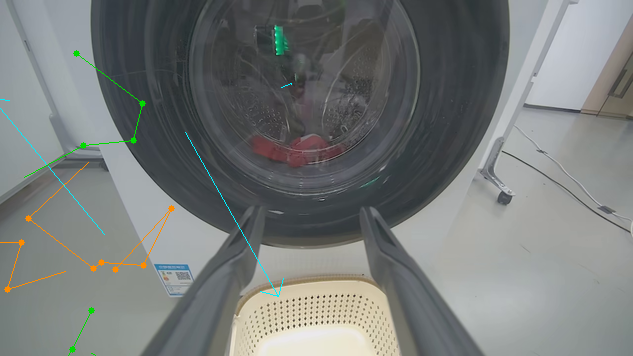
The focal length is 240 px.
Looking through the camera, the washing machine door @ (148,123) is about 280 mm away.
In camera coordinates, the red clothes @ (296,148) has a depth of 418 mm.
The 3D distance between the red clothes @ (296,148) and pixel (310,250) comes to 187 mm.
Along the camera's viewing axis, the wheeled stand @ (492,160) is 1011 mm out.
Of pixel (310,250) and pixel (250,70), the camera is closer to pixel (250,70).
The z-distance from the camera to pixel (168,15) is 244 mm.
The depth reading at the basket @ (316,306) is 451 mm.
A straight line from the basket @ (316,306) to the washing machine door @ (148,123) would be 402 mm long.
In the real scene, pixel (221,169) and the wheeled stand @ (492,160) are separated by 1106 mm, point to point.
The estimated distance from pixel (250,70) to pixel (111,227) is 648 mm.
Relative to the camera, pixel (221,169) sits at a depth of 342 mm.
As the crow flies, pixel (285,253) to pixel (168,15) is 382 mm.
